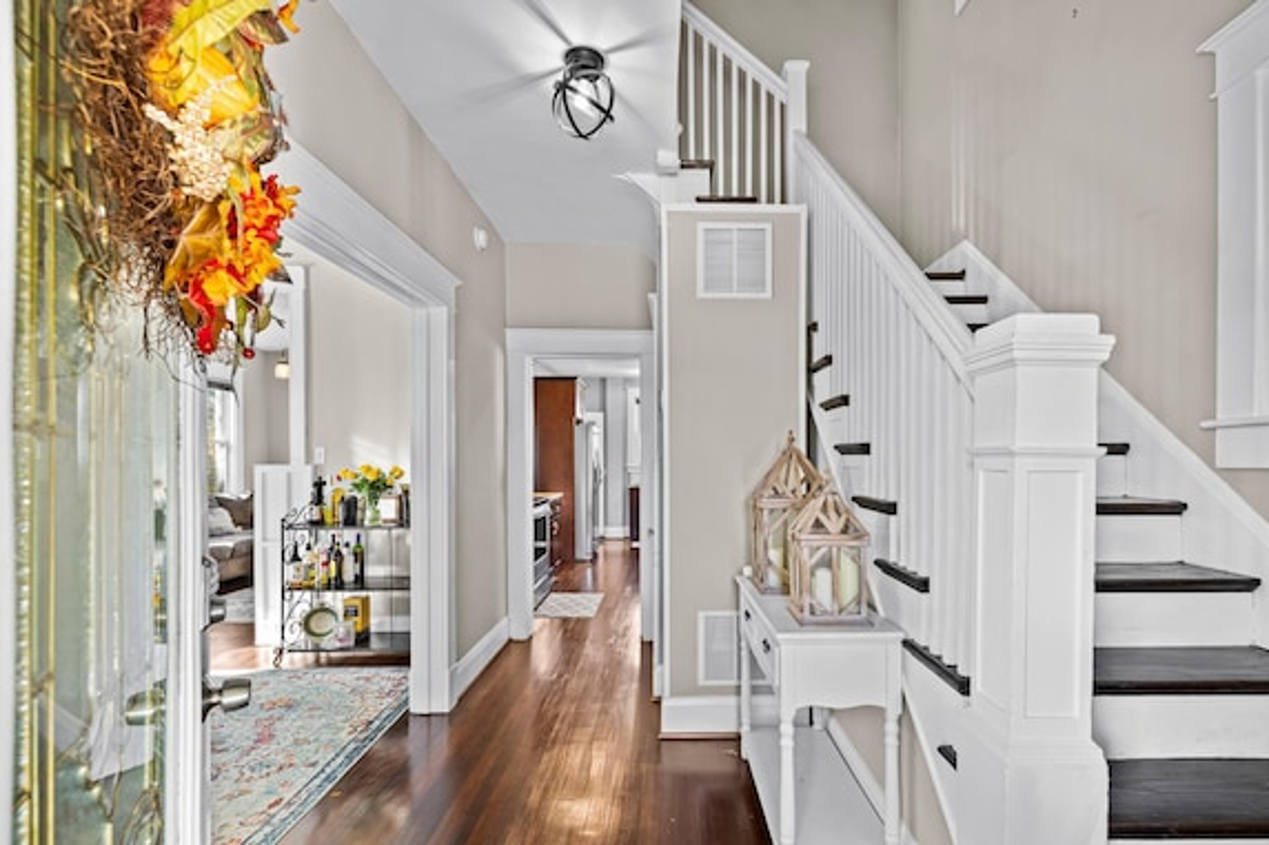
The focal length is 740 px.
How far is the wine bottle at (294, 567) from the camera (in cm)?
492.6
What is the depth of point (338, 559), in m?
4.93
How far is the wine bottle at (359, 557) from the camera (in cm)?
495.7
